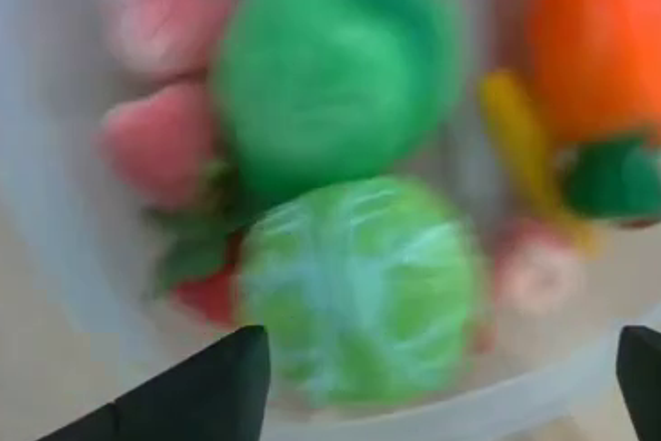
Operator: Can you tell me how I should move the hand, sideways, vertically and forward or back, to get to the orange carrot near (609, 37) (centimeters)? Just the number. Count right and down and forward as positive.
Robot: (+4.2, -5.5, +6.7)
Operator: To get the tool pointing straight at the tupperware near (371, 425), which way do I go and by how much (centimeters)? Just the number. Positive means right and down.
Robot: (-2.3, +7.0)
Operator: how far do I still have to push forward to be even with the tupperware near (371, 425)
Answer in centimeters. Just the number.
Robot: 7.3
